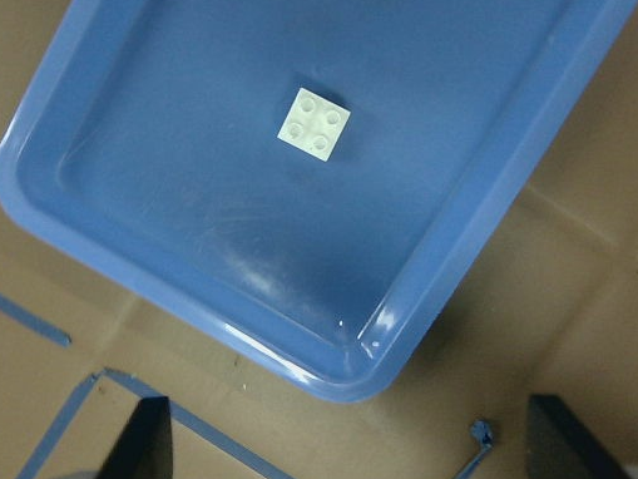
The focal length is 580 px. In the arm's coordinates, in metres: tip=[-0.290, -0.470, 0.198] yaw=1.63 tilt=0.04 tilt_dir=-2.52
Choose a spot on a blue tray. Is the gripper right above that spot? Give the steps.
Blue tray: at (455, 16)
Where the gripper would land: (336, 260)
Offset right in the picture ≈ 0.072 m
Offset up in the picture ≈ 0.146 m
Picture right, in the arm's axes = (cos(yaw), sin(yaw)) = (cos(1.63), sin(1.63)) = (-0.059, 0.998)
Picture up, in the arm's axes = (-sin(yaw), cos(yaw)) = (-0.998, -0.059)
Move = offset right * picture right + offset up * picture up = 0.072 * (-0.059, 0.998) + 0.146 * (-0.998, -0.059) = (-0.150, 0.063) m
New position = tip + move = (-0.290, -0.470) + (-0.150, 0.063) = (-0.440, -0.407) m
Distance to move = sqrt((-0.150)^2 + 0.063^2) = 0.163 m
Lined up (within 0.02 m)? 0.163 >= 0.02, so no
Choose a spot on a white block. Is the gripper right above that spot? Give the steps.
White block: at (316, 122)
Where the gripper would land: (336, 260)
Offset right in the picture ≈ -0.011 m
Offset up in the picture ≈ 0.085 m
Picture right, in the arm's axes = (cos(yaw), sin(yaw)) = (cos(1.63), sin(1.63)) = (-0.059, 0.998)
Picture up, in the arm's axes = (-sin(yaw), cos(yaw)) = (-0.998, -0.059)
Move = offset right * picture right + offset up * picture up = -0.011 * (-0.059, 0.998) + 0.085 * (-0.998, -0.059) = (-0.084, -0.016) m
New position = tip + move = (-0.290, -0.470) + (-0.084, -0.016) = (-0.374, -0.486) m
Distance to move = sqrt((-0.084)^2 + (-0.016)^2) = 0.086 m
Lined up (within 0.02 m)? 0.086 >= 0.02, so no
